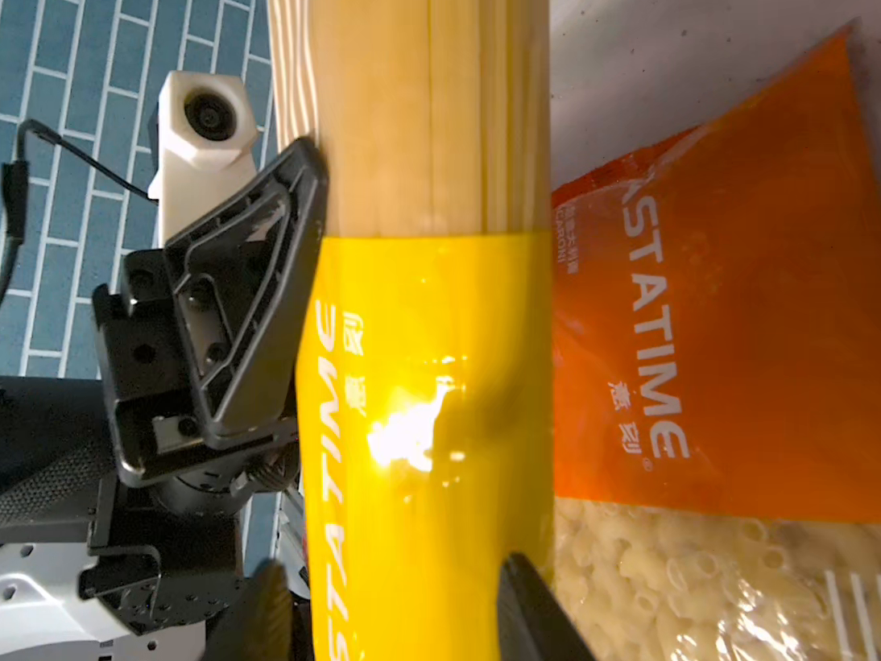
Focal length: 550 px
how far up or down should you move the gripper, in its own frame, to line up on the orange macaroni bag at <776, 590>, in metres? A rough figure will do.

down: 0.07

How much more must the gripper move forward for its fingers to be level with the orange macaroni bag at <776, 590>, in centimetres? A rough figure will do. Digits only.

5

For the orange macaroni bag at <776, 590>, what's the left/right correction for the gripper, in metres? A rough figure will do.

right: 0.12

